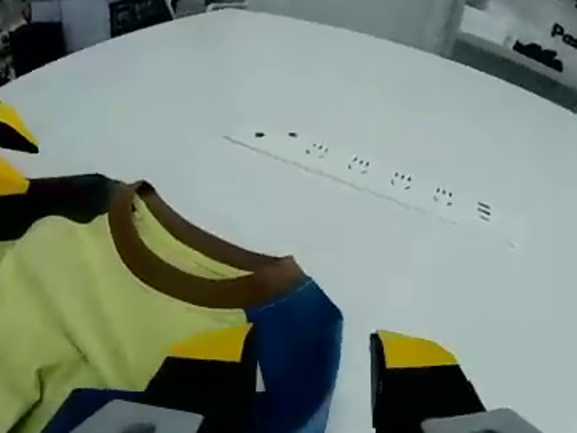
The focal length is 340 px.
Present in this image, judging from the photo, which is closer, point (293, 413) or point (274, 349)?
point (293, 413)

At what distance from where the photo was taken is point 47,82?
0.40 m

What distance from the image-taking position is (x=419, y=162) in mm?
326

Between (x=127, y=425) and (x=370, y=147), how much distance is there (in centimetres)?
32.4

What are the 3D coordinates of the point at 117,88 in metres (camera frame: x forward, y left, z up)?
(0.390, 0.235, 0.165)

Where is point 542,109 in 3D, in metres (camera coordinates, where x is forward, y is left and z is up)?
(0.550, -0.549, 0.216)

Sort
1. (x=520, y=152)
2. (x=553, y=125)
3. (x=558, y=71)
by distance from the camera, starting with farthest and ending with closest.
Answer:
(x=558, y=71)
(x=553, y=125)
(x=520, y=152)

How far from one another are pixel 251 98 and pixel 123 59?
27.6 cm

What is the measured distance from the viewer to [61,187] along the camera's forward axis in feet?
0.72

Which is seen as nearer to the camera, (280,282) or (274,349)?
(274,349)

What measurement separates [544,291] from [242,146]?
301mm

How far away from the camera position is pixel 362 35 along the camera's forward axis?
730mm

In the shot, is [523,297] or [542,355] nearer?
[542,355]

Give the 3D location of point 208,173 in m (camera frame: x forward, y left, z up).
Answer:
(0.280, 0.068, 0.036)

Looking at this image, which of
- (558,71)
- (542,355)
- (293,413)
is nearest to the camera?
(293,413)

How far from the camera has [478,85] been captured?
1.882ft

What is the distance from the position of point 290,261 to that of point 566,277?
0.24 meters

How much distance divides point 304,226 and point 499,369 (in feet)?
0.56

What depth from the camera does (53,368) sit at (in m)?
0.14

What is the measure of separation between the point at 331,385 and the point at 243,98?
0.34m

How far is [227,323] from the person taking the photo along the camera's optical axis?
17.9cm

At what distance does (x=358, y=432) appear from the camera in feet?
0.47

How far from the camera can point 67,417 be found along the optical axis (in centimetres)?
11.7
